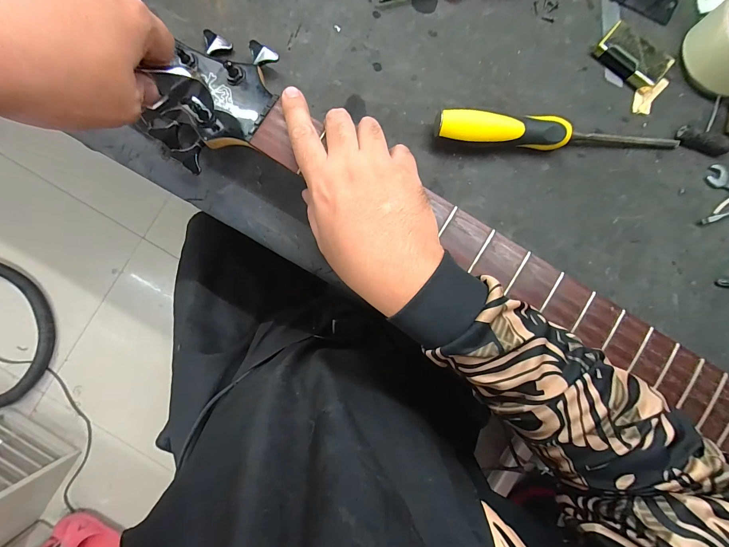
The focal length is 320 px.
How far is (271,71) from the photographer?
0.33 metres

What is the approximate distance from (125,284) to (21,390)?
0.47m

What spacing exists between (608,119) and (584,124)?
0.03m

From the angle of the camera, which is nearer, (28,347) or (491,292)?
(491,292)

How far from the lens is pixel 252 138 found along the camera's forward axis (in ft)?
0.89

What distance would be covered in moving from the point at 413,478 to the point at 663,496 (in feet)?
0.54

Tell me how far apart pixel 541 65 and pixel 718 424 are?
370 millimetres

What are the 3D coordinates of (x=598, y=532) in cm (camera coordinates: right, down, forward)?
(16.0, 17.6, 21.6)

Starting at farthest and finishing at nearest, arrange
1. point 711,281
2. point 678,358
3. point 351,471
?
point 711,281 → point 678,358 → point 351,471

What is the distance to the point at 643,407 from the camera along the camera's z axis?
0.745 feet

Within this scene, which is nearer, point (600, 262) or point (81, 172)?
point (600, 262)

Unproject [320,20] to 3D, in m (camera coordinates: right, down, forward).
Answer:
(-0.047, -0.265, 0.333)

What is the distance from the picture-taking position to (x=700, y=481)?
21.2 centimetres

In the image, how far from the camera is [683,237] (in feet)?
1.05

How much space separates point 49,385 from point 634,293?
5.102ft

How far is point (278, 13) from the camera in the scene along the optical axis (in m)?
0.33

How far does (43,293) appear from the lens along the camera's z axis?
107.4cm

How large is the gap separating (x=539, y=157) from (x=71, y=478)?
1576mm

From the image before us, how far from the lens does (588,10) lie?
13.15 inches

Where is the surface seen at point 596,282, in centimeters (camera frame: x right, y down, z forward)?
(23.2, 0.9, 31.8)

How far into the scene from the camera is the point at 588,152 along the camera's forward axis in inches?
12.80

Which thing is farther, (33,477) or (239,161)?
(33,477)

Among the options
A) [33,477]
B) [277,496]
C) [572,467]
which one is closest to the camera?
[277,496]
